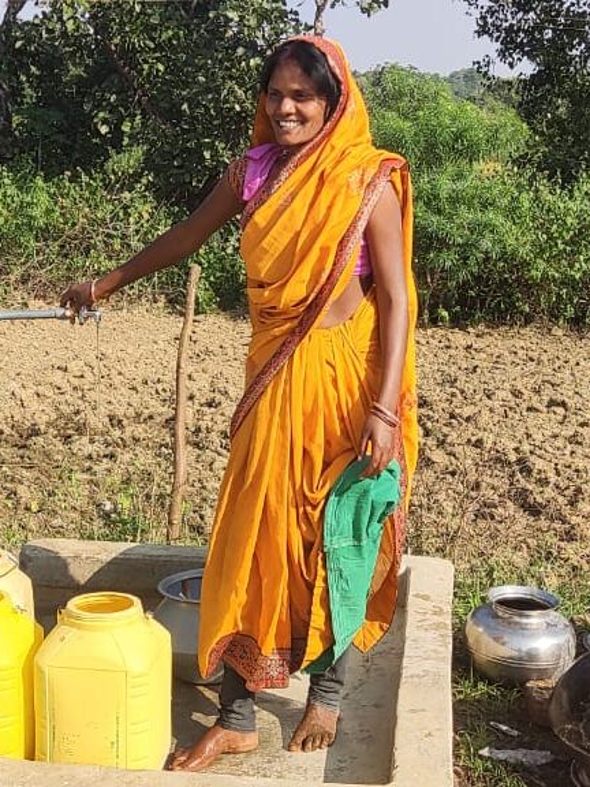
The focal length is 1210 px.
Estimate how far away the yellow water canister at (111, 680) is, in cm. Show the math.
Edge pixels: (102, 591), (102, 766)
Real span: about 35.1 cm
Span in pixels = 766 - 591 = 175 px
Distance = focal length * real span / span in pixels = 1210 * 35.1 / 175 = 242.7 cm
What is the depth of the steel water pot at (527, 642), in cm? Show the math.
Edge pixels: (464, 634), (576, 634)
Real span: about 31.7 cm
Span in pixels = 576 - 464 = 112 px
Distance = focal length * real span / span in pixels = 1210 * 31.7 / 112 = 342.5 cm
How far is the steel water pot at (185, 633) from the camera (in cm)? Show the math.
Edge pixels: (175, 573), (196, 685)
Real span: about 29.7 cm
Span in pixels = sqrt((196 - 175)^2 + (685 - 573)^2) = 114 px
Distance = focal length * real span / span in pixels = 1210 * 29.7 / 114 = 315.2 cm
